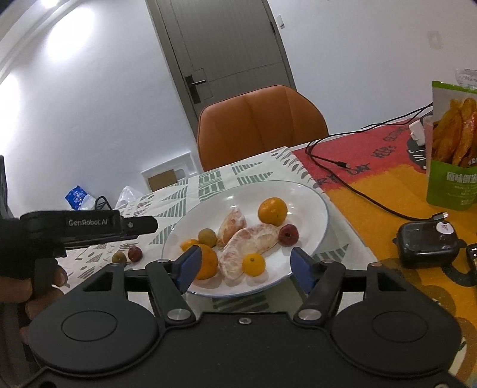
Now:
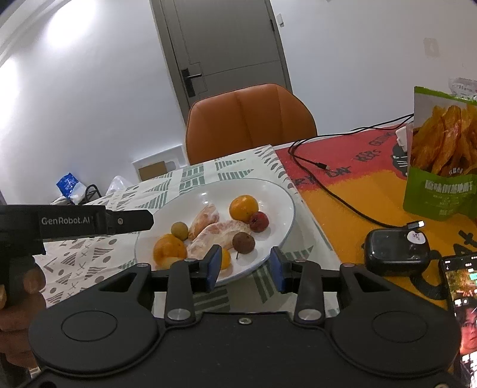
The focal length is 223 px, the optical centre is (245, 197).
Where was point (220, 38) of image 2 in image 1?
[222, 43]
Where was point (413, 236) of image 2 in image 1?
[441, 226]
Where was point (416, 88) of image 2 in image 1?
[434, 83]
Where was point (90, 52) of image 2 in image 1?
[92, 64]
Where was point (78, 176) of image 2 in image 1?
[87, 188]
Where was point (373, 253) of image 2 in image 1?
[406, 246]
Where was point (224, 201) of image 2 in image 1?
[251, 205]
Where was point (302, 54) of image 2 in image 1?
[305, 54]
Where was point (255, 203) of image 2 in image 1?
[284, 205]
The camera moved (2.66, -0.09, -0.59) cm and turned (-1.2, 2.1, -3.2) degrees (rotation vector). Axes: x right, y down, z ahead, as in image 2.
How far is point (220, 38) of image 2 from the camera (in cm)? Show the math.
In image 1: (222, 43)
Lens distortion: too large to triangulate
Depth by eye ≈ 137.5 cm
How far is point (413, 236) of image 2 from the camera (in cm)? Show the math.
In image 1: (441, 226)
Lens distortion: too large to triangulate
Depth by eye ≈ 17.9 cm
